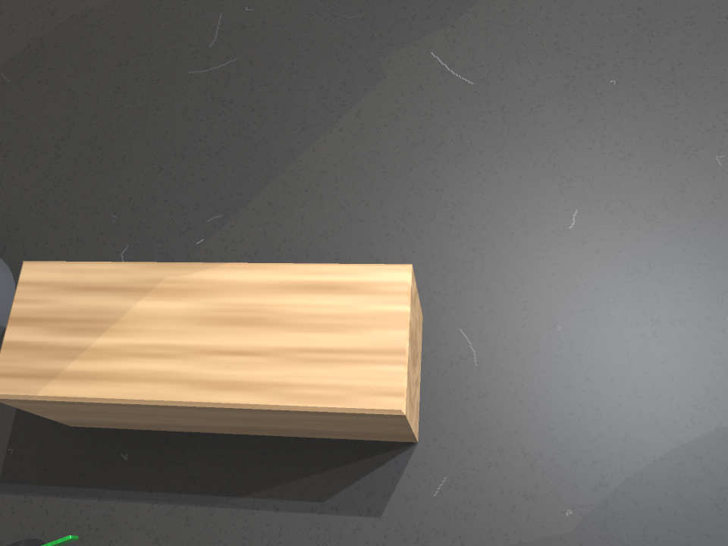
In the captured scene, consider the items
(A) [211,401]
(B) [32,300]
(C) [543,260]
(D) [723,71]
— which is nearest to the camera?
(A) [211,401]

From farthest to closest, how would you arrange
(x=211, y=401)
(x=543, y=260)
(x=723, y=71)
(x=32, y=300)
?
1. (x=723, y=71)
2. (x=543, y=260)
3. (x=32, y=300)
4. (x=211, y=401)

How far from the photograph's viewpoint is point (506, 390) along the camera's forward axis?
30.3cm

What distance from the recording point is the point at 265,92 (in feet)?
1.24

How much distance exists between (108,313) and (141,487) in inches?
3.37

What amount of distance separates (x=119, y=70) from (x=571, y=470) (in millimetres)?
309

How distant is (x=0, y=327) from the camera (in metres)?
0.34

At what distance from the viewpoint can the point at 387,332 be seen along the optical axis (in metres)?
0.25

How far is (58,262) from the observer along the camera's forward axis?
0.930 ft

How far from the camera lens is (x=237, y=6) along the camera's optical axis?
402mm

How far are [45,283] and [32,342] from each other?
24 millimetres

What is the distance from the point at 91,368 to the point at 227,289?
0.06 m

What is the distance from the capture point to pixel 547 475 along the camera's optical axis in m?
0.29

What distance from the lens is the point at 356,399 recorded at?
246 mm

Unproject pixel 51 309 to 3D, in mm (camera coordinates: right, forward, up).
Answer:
(-119, 276, -14)

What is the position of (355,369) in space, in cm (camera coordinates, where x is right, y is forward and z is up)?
(-0.3, 25.0, -3.4)

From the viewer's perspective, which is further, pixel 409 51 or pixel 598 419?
pixel 409 51

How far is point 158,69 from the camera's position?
394mm

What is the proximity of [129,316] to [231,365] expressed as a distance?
4.6 cm

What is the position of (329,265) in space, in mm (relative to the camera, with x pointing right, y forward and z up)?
(-13, 266, 3)

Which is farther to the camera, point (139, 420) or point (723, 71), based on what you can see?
point (723, 71)

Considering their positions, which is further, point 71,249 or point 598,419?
point 71,249

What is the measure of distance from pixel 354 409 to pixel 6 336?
5.41 inches
